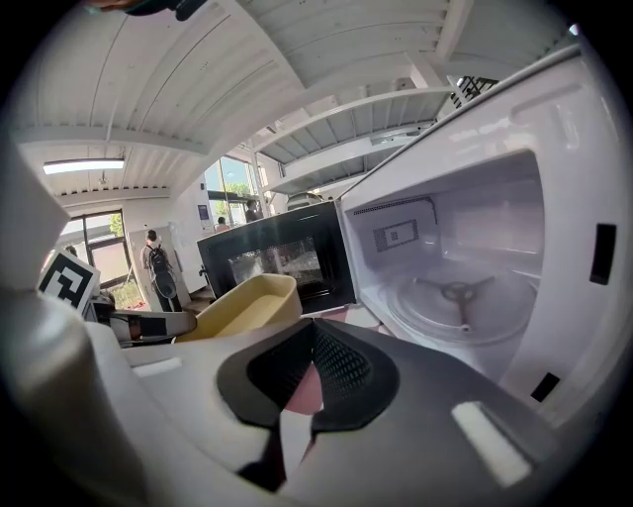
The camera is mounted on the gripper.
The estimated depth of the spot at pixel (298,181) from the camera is 1.296 m.
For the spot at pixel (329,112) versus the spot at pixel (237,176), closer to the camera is the spot at pixel (329,112).
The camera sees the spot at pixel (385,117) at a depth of 1.066 m.
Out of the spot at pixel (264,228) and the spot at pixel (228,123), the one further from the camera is the spot at pixel (228,123).
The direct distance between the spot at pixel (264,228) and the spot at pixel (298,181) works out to 1.133 m.
